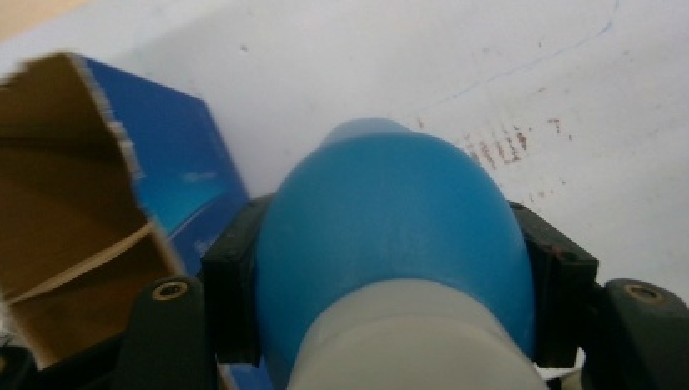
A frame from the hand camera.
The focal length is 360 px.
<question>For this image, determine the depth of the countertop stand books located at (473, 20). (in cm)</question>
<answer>Not found.</answer>
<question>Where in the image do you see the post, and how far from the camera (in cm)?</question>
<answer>No post in this image.</answer>
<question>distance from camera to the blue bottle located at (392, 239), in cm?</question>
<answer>7 centimeters.</answer>
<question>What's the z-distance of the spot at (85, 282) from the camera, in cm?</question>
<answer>25 centimeters.</answer>
